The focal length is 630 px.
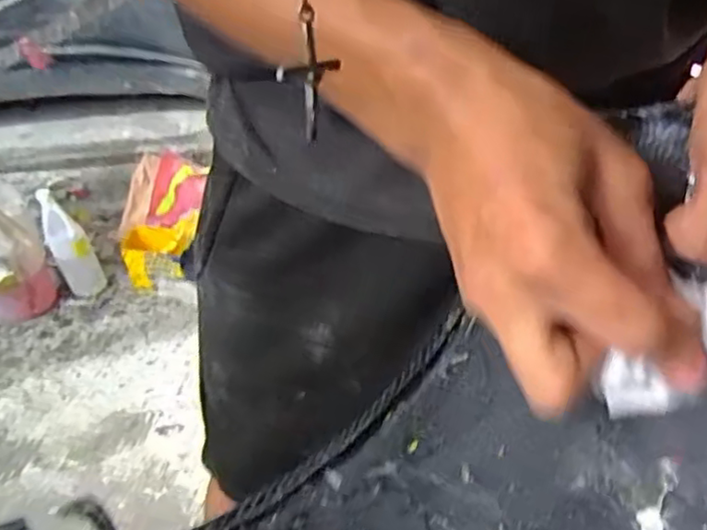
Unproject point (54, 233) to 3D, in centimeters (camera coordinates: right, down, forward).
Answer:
(-68.3, -5.7, 157.9)

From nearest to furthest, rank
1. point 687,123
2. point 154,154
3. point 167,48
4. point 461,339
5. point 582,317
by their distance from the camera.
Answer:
point 582,317
point 687,123
point 461,339
point 154,154
point 167,48

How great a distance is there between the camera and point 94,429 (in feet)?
4.210

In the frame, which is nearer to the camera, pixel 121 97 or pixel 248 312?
pixel 248 312

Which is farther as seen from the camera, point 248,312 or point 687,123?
point 248,312

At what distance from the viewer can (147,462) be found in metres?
1.209

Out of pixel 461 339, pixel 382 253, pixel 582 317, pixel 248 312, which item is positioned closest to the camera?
pixel 582 317

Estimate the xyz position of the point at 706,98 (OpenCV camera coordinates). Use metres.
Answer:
(0.124, -0.057, 0.215)

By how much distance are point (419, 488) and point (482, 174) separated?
134 mm

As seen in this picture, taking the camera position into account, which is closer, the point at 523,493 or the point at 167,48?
the point at 523,493

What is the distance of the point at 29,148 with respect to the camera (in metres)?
2.252

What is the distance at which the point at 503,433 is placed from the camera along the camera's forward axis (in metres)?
0.261

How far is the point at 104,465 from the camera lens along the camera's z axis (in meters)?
1.214

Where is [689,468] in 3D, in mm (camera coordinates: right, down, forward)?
(126, 76, 213)

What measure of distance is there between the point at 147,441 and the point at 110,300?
504mm

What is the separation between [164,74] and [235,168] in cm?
237.3

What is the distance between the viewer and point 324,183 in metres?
0.411

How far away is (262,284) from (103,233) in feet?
4.776

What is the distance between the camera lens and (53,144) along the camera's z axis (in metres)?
2.309

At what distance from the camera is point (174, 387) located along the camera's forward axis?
1.374 metres

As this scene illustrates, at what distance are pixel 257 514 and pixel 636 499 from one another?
6.20 inches

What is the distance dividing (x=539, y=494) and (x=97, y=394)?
130.7 cm

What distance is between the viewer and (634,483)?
0.223m
